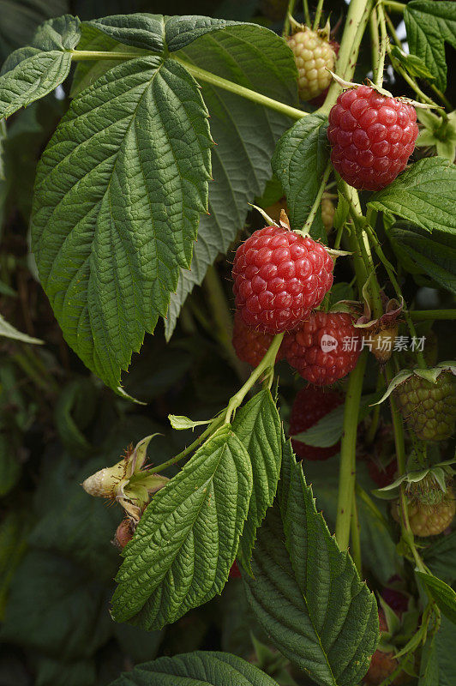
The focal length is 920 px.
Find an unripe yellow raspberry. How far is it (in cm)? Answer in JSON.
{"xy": [312, 62], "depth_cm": 23.7}
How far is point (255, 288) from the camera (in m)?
0.20
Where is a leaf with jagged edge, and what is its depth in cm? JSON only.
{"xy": [122, 207], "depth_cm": 21.2}
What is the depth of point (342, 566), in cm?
21.2
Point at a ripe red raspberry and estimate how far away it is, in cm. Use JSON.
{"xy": [370, 137], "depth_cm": 19.6}
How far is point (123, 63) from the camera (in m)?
0.22
